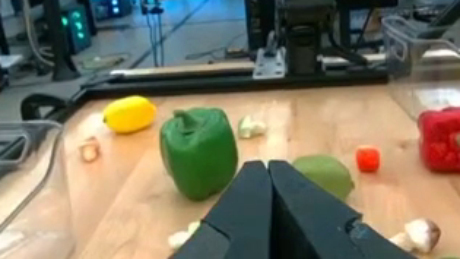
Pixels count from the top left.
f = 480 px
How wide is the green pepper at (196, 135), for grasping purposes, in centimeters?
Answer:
Probably around 7.3 centimeters.
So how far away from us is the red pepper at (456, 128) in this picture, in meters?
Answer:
Maybe 0.454 meters.
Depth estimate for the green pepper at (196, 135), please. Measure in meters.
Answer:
0.443 meters, roughly.
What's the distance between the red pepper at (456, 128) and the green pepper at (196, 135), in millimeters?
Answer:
Roughly 250 millimeters in a straight line.
